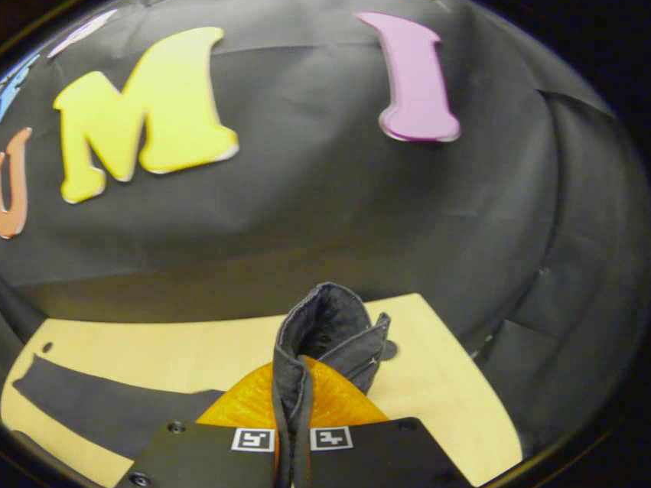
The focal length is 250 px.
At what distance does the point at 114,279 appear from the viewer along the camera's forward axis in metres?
0.39

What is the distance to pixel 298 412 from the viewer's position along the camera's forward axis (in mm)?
78

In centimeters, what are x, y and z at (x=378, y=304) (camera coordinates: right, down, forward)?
(11.4, 14.1, 50.0)

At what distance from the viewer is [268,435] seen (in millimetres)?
55

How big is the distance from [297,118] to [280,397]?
1.350 ft

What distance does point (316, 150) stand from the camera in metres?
0.38

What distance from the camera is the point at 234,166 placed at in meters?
0.36

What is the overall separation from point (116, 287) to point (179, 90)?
1.605 ft

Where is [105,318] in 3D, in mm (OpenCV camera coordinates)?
(-573, 216, 427)

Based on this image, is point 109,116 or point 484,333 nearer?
point 109,116

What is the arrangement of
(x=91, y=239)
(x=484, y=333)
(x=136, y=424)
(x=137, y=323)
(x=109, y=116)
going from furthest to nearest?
(x=484, y=333), (x=137, y=323), (x=91, y=239), (x=109, y=116), (x=136, y=424)

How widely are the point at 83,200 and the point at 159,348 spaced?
0.38 metres

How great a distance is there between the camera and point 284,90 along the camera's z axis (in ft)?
1.10

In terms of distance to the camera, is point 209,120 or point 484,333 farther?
point 484,333

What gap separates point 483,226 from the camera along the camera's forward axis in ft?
1.65

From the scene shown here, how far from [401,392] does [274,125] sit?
0.50 meters

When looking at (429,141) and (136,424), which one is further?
(429,141)

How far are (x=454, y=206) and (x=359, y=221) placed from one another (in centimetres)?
22.0

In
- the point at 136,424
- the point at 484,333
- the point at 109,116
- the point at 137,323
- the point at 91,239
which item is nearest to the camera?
the point at 136,424

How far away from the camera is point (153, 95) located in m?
0.28

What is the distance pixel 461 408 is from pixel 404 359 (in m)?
0.14

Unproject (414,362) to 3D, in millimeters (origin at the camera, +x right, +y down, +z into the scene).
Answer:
(153, 214, 342)

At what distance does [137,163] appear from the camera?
0.32m
